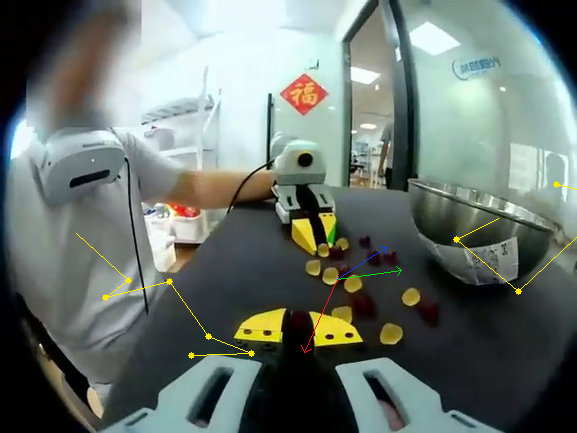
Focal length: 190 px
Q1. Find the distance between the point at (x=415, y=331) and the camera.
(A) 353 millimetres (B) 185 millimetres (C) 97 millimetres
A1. (C) 97 millimetres

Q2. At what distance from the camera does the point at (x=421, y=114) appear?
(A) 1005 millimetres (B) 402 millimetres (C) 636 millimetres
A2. (C) 636 millimetres

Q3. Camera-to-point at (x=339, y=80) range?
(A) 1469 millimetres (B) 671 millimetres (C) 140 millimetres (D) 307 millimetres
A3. (A) 1469 millimetres

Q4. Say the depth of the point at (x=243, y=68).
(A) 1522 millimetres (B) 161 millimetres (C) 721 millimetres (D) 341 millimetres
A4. (A) 1522 millimetres

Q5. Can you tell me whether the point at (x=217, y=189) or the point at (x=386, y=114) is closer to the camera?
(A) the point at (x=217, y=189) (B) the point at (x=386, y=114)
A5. (A) the point at (x=217, y=189)

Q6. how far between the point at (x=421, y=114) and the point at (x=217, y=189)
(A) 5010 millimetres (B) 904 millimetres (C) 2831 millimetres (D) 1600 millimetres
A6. (B) 904 millimetres

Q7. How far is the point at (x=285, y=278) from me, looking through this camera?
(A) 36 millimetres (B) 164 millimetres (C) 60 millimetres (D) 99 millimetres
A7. (B) 164 millimetres

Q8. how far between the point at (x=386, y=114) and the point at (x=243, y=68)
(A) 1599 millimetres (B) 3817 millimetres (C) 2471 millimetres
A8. (A) 1599 millimetres

